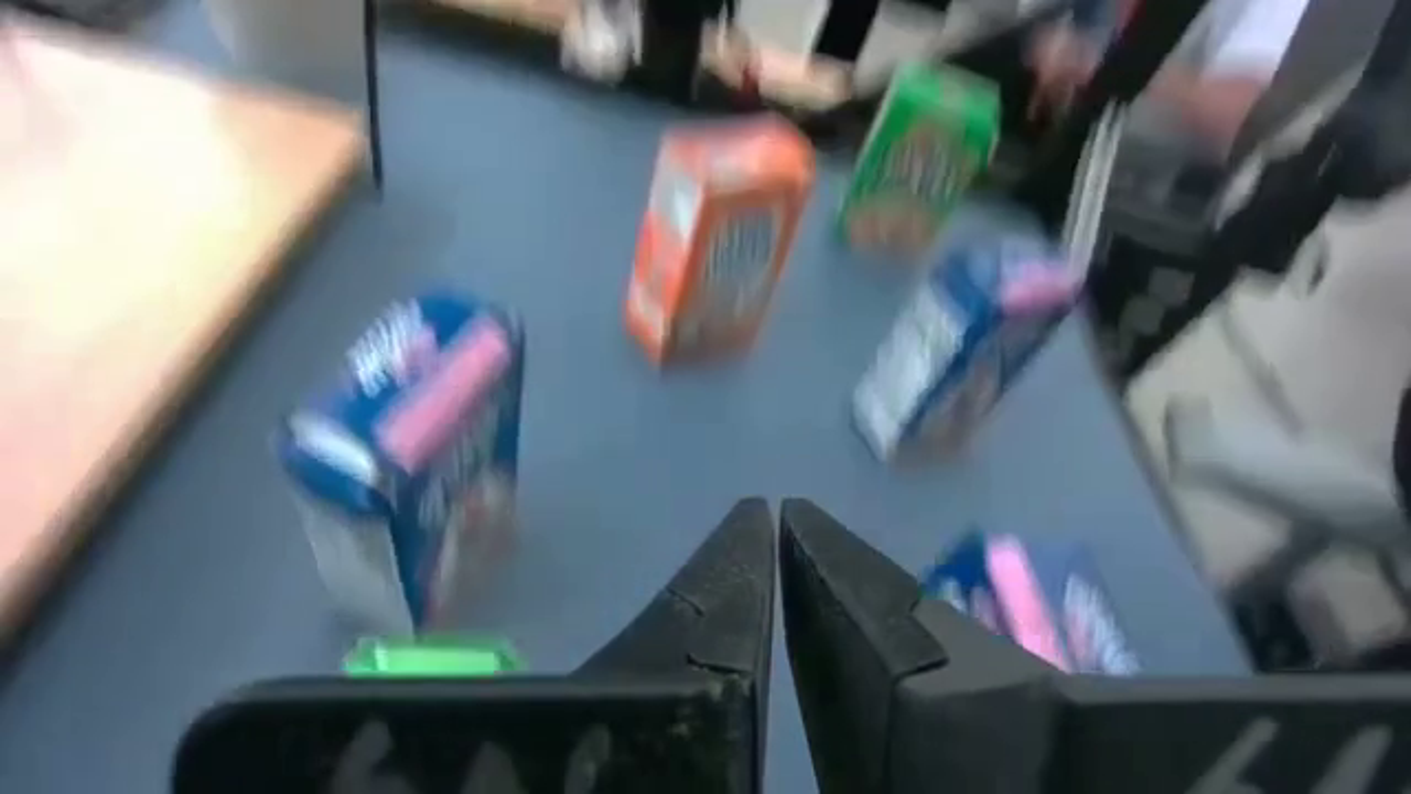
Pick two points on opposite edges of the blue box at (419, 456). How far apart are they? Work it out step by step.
Real span ≈ 10.1 cm
Opposite edges: (318, 568), (523, 343)
Span in the image = sqrt((523 - 318)^2 + (568 - 343)^2) = 304 px
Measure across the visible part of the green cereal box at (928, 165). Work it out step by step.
Real span ≈ 7.8 cm
Opposite edges: (866, 138), (969, 184)
Span in the image = sqrt((969 - 866)^2 + (184 - 138)^2) = 113 px
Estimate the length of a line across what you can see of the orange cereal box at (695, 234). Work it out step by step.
Real span ≈ 8.0 cm
Opposite edges: (644, 222), (785, 257)
Span in the image = sqrt((785 - 644)^2 + (257 - 222)^2) = 145 px
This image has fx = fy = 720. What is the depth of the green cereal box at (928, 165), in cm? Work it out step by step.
Distance from the camera = focal length * real span / span in the image = 720 * 7.8 / 113 = 49.7 cm
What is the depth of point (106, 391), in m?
0.262
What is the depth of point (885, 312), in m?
0.504
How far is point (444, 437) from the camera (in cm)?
20.5
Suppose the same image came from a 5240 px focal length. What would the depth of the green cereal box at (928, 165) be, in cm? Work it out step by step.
Distance from the camera = focal length * real span / span in the image = 5240 * 7.8 / 113 = 361.7 cm
